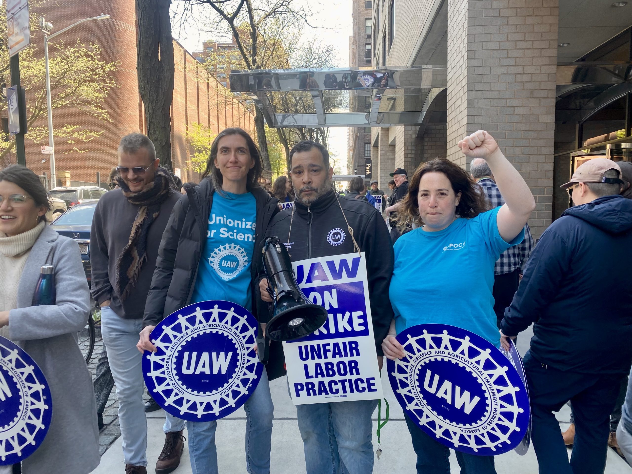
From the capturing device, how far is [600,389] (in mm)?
2227

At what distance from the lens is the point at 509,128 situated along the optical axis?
5.87 metres

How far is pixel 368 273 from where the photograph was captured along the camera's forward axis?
2.30 m

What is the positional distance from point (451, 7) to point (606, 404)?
6.19m

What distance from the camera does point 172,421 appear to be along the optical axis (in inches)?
120

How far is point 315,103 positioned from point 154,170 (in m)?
8.00

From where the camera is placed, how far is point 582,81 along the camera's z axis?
333 inches

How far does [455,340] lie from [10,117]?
254 inches

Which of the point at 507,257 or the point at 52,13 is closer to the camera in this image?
the point at 507,257

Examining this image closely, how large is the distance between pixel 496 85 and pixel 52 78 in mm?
28621

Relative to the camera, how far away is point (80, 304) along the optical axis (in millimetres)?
2082

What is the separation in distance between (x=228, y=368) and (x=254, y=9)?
11693mm

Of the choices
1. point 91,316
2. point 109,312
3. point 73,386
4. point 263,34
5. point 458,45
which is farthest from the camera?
point 263,34

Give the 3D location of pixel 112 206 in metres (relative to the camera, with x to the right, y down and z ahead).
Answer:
(-1.34, -0.20, 3.00)

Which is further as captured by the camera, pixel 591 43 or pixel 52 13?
pixel 52 13

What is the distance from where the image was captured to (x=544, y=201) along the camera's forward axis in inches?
227

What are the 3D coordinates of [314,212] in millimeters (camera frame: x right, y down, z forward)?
(-8, -127, 2340)

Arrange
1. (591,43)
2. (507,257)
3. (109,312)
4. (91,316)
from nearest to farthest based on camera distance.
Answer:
1. (109,312)
2. (507,257)
3. (91,316)
4. (591,43)

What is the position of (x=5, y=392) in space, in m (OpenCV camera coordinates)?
(-1.36, 0.68, 2.00)

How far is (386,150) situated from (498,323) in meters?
18.8

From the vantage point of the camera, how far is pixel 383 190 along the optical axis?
20.8 meters

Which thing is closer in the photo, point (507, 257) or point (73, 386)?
point (73, 386)

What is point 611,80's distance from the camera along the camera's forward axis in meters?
8.59
